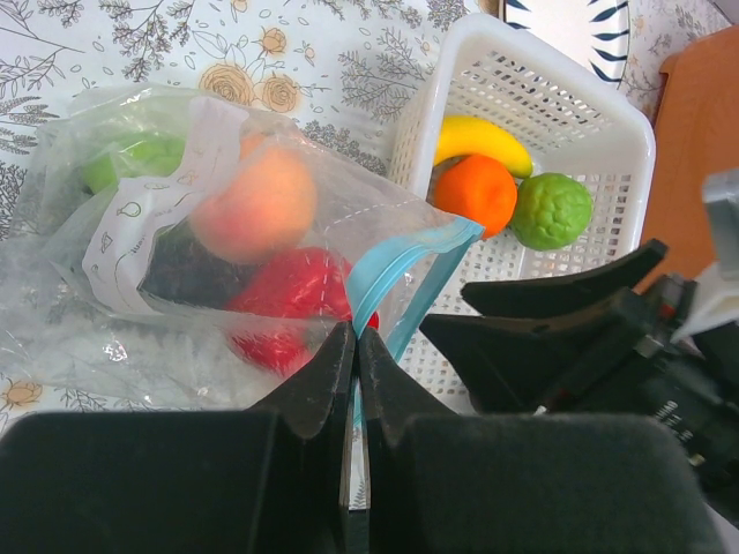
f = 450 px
farther object (the surface at [649, 336] | the surface at [246, 201]) = the surface at [246, 201]
est. distance the surface at [649, 336] to the surface at [246, 201] = 19.9 cm
the surface at [265, 211] camera depth = 24.2 cm
sensor-to-surface at [171, 72] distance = 31.4 cm
